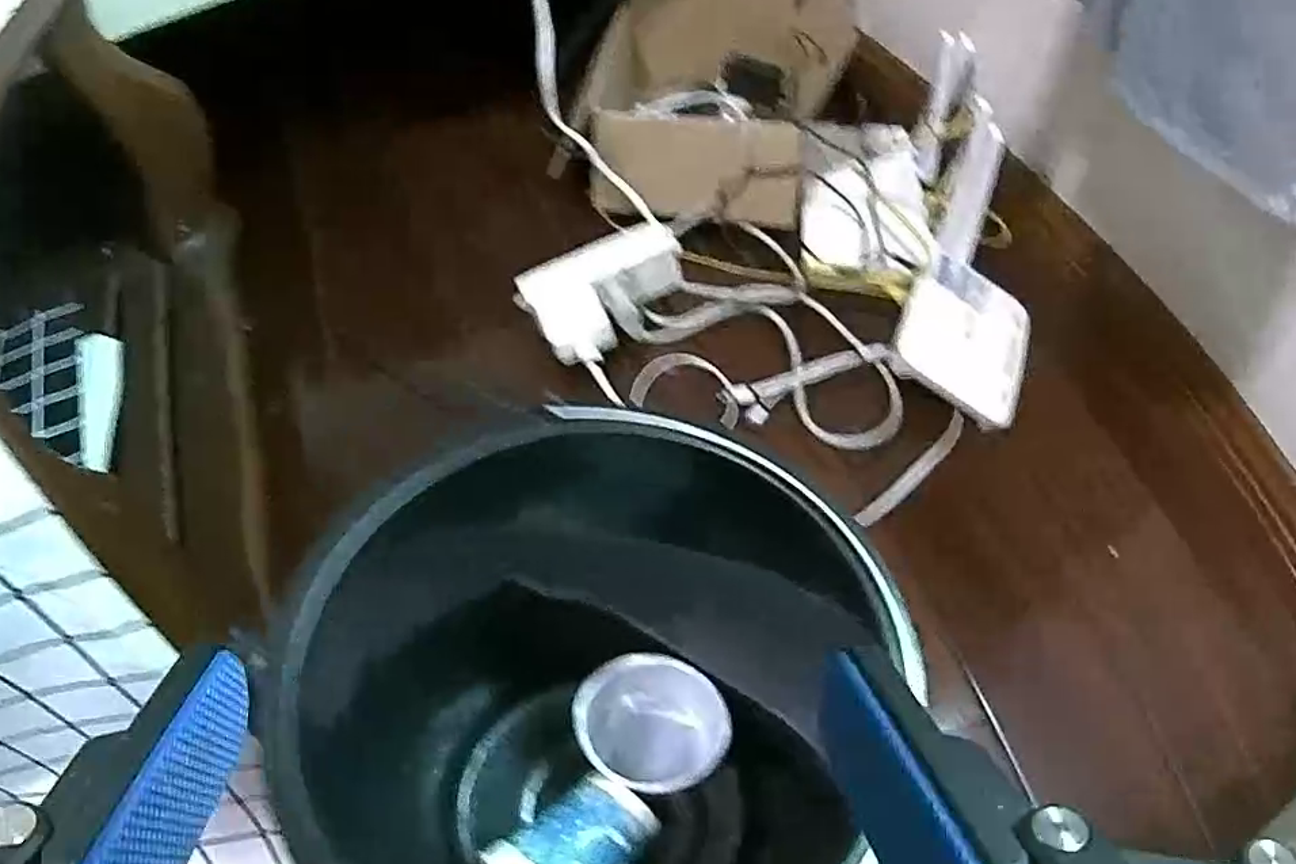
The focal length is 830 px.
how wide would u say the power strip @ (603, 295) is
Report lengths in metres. 0.080
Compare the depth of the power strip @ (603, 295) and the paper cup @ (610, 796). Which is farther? power strip
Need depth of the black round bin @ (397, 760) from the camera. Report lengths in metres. 0.406
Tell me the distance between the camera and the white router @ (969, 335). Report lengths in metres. 0.618
